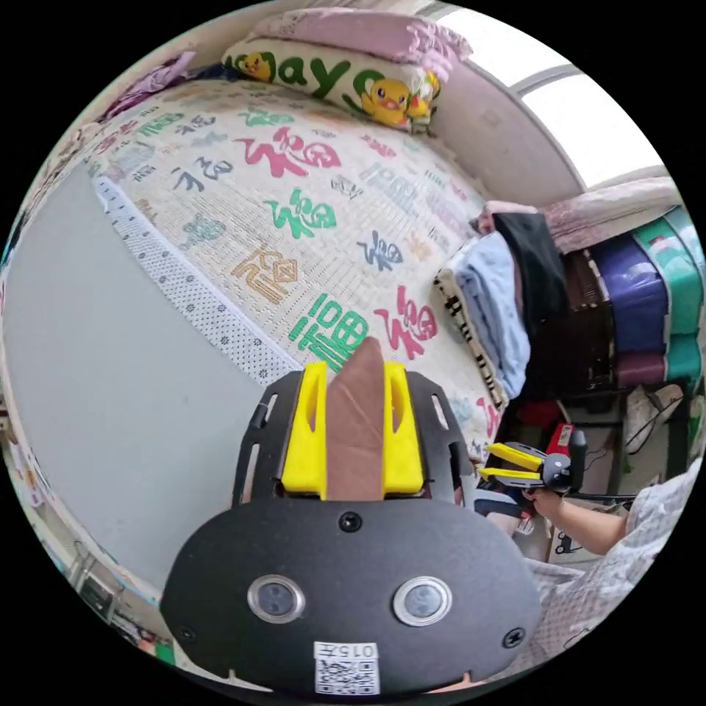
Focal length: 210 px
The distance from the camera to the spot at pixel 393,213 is 35.3 cm.
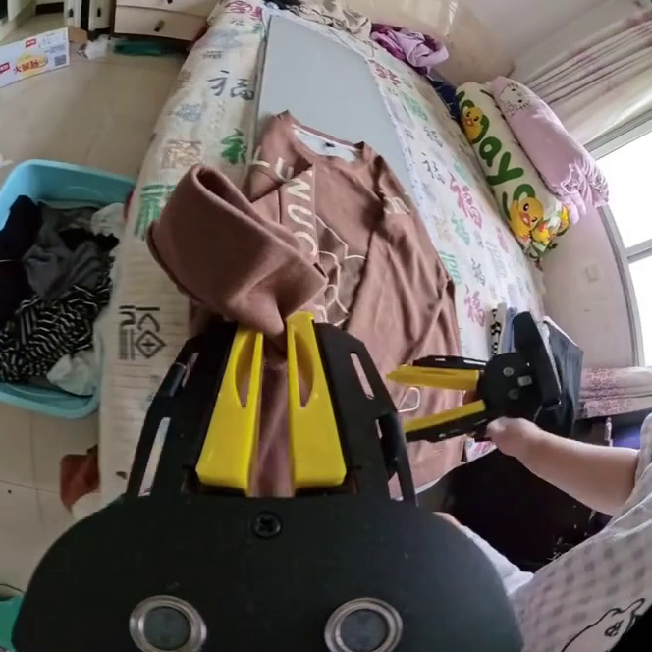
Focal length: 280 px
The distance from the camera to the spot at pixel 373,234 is 50.6 cm.
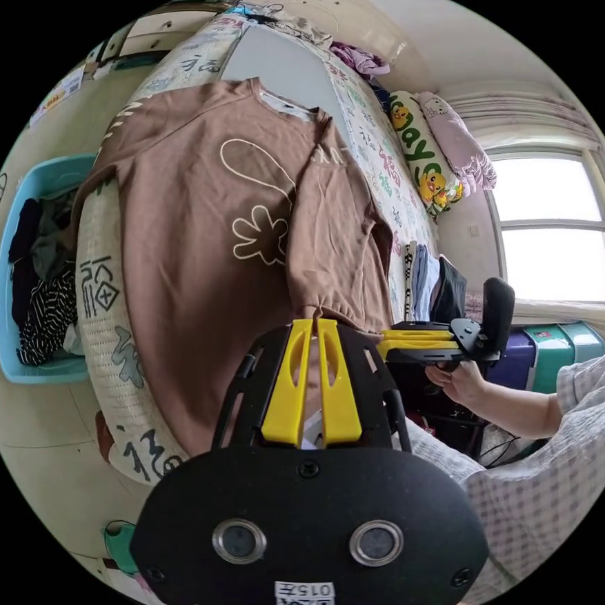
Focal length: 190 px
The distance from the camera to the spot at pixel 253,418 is 6.3 cm.
